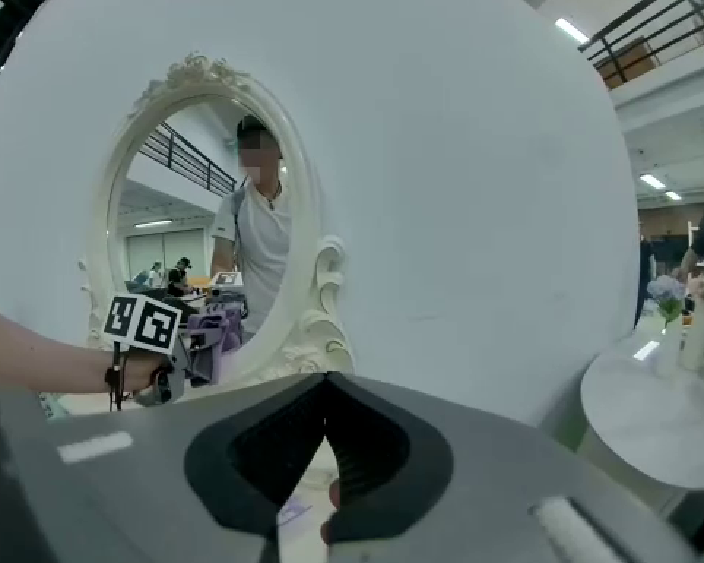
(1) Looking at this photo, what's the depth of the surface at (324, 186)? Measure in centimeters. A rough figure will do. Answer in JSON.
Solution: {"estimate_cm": 37}
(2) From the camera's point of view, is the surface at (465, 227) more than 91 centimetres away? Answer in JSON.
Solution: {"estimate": false}
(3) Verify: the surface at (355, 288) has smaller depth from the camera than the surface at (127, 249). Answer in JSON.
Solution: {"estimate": true}
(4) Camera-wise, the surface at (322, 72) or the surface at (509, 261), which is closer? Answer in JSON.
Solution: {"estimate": "surface at (322, 72)"}
